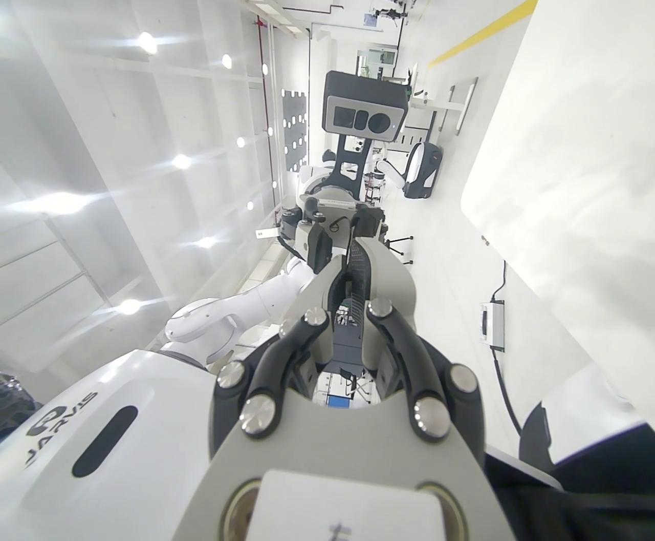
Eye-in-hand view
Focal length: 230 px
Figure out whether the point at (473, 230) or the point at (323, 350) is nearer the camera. The point at (323, 350)
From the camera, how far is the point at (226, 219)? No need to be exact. Approx. 6.4 m
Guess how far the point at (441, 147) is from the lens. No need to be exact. Approx. 2.9 m
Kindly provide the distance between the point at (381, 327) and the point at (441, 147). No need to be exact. Approx. 3.4 m
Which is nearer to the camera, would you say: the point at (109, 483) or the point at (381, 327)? The point at (381, 327)
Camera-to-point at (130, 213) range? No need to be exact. Approx. 4.3 m
